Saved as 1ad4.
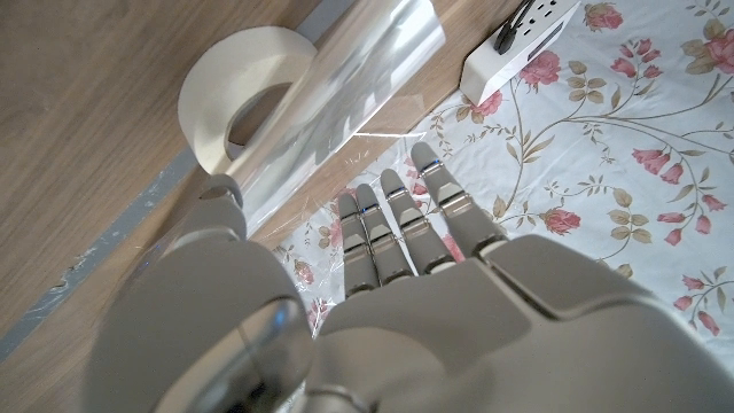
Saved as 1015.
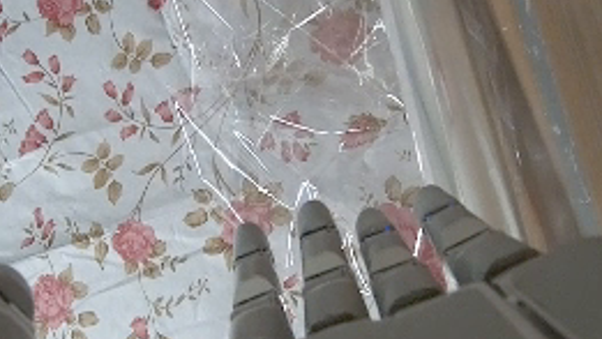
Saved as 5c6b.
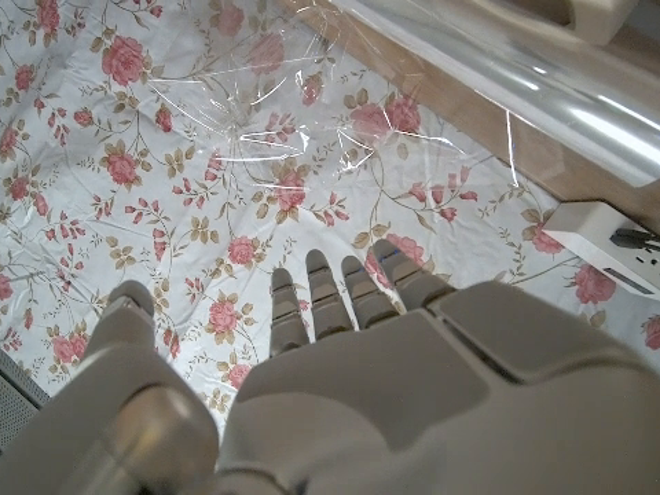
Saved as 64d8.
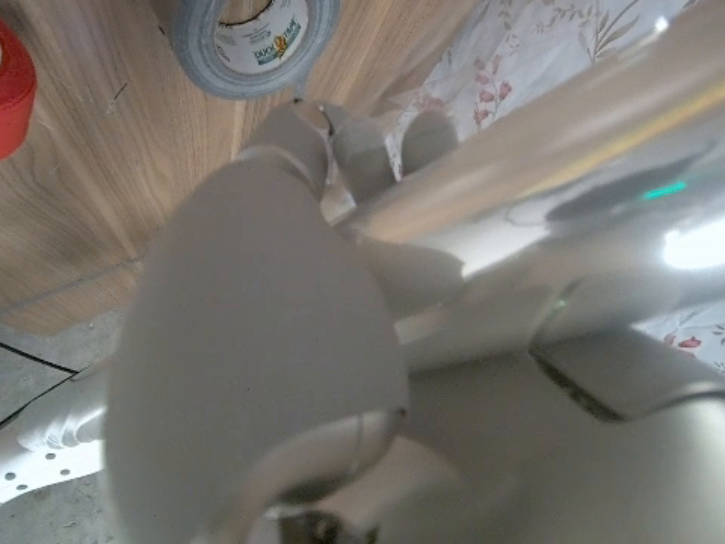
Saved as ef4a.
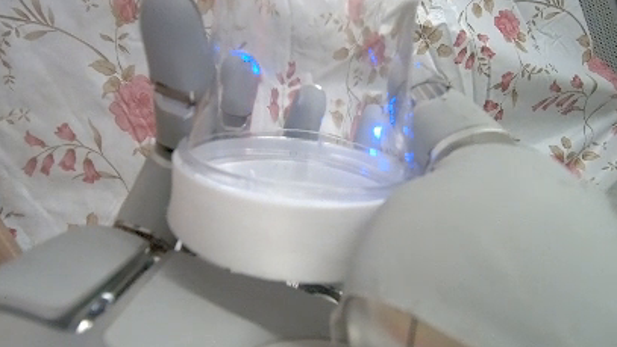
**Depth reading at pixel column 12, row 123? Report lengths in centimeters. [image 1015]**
58.9cm.

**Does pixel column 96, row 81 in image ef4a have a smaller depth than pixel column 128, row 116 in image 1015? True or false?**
True.

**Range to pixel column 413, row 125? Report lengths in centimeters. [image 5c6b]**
48.1cm.

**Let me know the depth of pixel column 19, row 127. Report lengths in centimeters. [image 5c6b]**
54.6cm.

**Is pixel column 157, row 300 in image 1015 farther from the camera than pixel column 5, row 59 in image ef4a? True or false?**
True.

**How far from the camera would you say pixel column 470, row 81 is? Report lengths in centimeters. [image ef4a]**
51.8cm.

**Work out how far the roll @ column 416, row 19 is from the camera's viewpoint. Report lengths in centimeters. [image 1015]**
31.4cm.

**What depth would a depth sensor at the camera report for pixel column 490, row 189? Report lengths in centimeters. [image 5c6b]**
48.2cm.

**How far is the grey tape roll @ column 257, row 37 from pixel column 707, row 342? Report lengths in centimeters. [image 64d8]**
61.0cm.

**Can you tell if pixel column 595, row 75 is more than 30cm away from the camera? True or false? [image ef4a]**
True.

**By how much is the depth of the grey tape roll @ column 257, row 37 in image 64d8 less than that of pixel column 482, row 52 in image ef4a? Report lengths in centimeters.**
20.1cm.

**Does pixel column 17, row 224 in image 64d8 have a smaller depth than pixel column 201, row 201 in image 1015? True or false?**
True.

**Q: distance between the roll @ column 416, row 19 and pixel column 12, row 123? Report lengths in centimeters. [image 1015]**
49.7cm.

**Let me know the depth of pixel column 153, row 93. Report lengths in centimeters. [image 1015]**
58.8cm.

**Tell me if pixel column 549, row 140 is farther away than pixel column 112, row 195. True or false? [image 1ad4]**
True.

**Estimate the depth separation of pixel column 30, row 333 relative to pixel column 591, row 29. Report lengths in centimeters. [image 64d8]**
24.0cm.

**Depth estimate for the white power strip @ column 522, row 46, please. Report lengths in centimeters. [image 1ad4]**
32.4cm.

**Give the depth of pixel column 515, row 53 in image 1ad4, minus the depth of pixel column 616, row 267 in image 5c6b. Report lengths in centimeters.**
-10.8cm.

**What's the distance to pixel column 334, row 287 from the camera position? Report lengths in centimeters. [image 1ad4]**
44.4cm.

